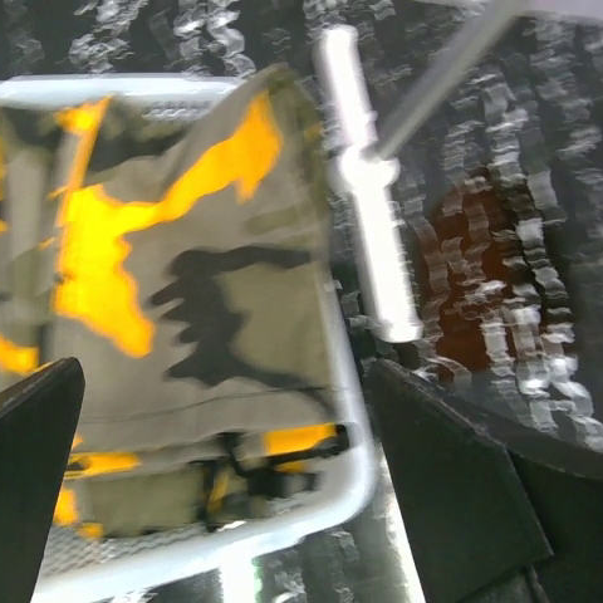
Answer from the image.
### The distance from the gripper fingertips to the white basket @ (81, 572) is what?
About 0.200m straight-line.

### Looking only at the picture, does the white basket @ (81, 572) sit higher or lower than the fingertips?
The white basket @ (81, 572) is lower in the picture.

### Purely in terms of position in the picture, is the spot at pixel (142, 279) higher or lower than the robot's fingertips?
In the picture, the spot at pixel (142, 279) appears higher than the robot's fingertips.

